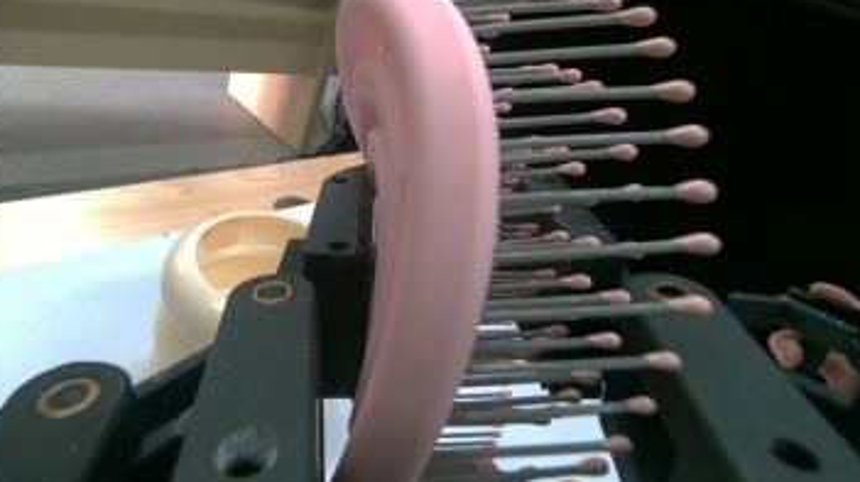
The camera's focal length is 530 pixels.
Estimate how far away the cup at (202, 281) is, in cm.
27.6
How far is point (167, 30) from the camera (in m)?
1.541
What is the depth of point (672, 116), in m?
1.158
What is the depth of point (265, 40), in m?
1.776
